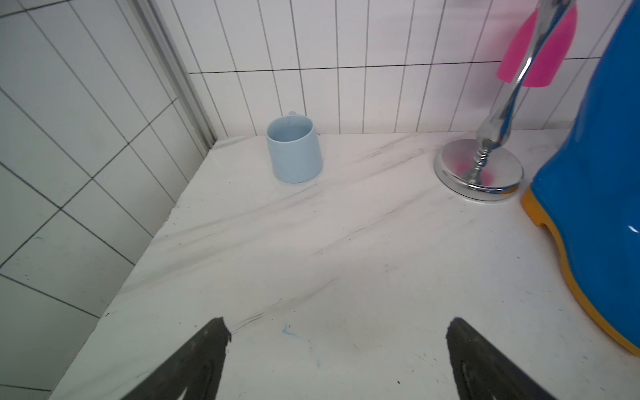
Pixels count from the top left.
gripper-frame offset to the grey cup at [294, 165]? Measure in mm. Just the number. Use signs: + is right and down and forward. [-59, 44, 327]
